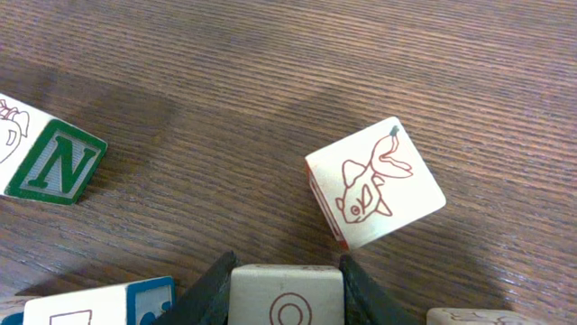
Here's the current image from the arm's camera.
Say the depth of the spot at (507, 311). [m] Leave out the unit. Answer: 0.098
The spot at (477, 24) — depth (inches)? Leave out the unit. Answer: 5.2
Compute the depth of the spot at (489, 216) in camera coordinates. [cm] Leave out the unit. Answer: 10.9
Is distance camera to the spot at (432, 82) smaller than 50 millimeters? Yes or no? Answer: No
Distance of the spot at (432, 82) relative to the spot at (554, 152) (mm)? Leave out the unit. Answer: 53
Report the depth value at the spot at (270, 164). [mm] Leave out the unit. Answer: 121
